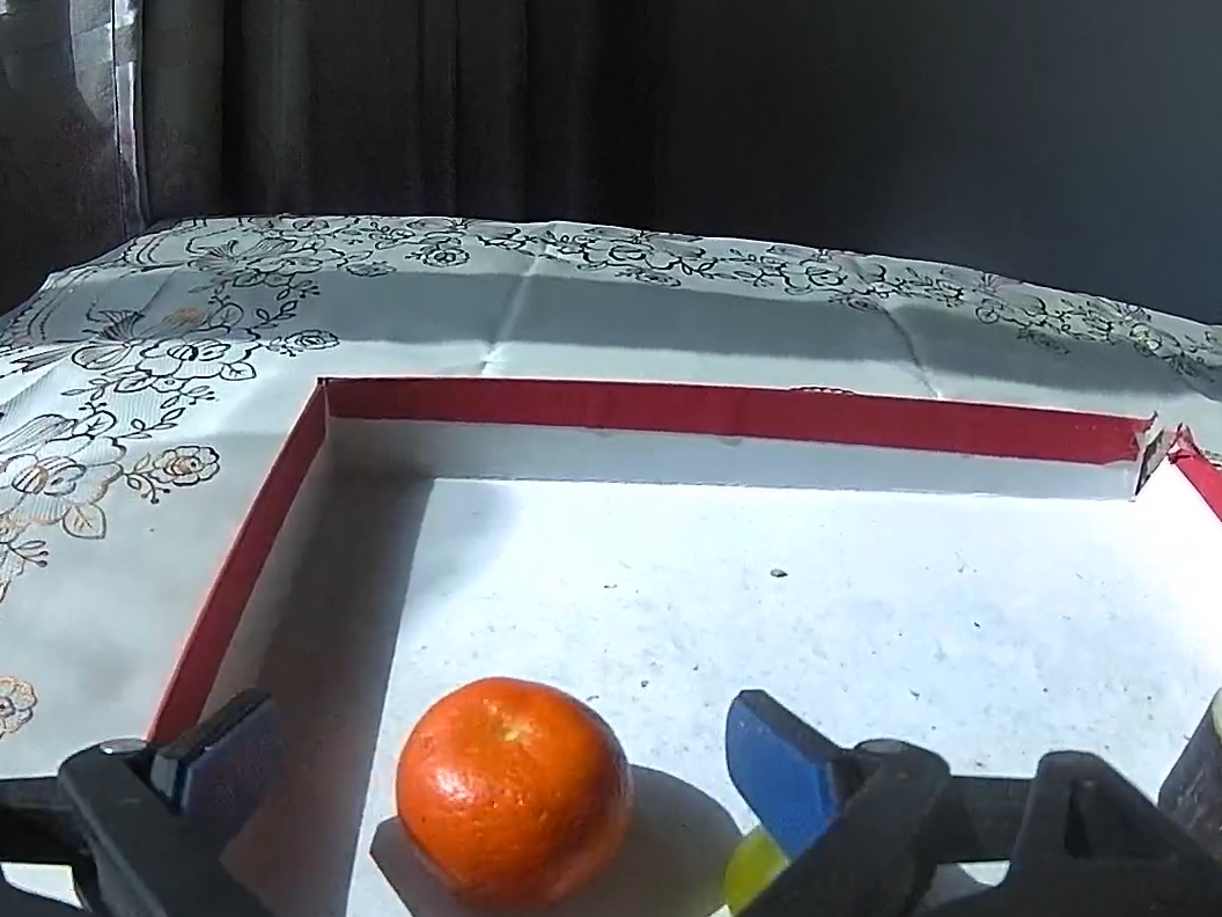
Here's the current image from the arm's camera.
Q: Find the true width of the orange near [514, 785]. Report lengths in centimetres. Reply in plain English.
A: To grasp the orange near [514, 785], the gripper must open about 4.1 centimeters.
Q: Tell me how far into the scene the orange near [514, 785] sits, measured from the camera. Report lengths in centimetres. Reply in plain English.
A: From the viewpoint of this photo, the orange near [514, 785] is 14.2 centimeters away.
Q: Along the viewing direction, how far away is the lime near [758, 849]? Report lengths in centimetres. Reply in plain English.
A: The z-distance from the camera to the lime near [758, 849] is 13.0 centimeters.
